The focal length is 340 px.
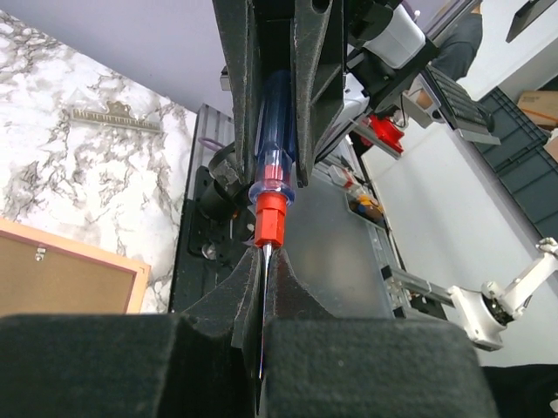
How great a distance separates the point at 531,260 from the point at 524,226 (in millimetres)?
228

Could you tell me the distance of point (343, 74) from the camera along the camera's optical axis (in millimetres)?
195

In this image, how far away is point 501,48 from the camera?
98.58 inches

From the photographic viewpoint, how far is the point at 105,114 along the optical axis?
0.58 meters

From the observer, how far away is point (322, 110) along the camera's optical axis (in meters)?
0.20

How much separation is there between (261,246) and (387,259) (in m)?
0.82

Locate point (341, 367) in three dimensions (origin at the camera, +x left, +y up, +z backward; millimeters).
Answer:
(-5, -14, -31)

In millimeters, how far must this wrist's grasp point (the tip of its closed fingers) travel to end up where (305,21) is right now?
106

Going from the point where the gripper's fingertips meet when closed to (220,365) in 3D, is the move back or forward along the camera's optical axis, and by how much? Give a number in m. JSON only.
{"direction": "back", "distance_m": 0.098}

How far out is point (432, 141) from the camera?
2.89 metres

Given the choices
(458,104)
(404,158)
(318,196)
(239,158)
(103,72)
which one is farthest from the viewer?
(404,158)

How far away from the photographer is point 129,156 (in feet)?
1.83

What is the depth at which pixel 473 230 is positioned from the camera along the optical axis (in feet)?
7.79

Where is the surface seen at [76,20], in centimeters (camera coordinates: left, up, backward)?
(37.2, 34.9, -61.1)

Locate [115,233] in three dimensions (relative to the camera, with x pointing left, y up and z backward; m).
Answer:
(0.227, -0.028, -0.463)

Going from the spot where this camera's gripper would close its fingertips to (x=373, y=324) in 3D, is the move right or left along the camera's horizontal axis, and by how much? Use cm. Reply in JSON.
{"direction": "right", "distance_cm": 1.6}

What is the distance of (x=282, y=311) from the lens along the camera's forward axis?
0.08 meters

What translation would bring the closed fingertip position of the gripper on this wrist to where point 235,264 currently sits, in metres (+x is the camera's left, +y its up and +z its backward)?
(0.068, -0.064, -0.408)

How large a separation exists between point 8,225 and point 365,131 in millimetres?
1267

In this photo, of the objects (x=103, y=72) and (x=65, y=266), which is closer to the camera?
(x=65, y=266)

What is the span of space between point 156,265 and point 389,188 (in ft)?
9.38

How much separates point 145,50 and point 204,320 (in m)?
0.73

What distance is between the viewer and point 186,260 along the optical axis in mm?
509

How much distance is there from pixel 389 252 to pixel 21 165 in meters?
0.82

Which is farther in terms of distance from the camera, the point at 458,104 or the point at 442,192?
the point at 442,192

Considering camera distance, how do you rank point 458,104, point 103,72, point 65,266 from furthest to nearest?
point 458,104 → point 103,72 → point 65,266

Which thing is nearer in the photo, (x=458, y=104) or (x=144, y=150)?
(x=144, y=150)
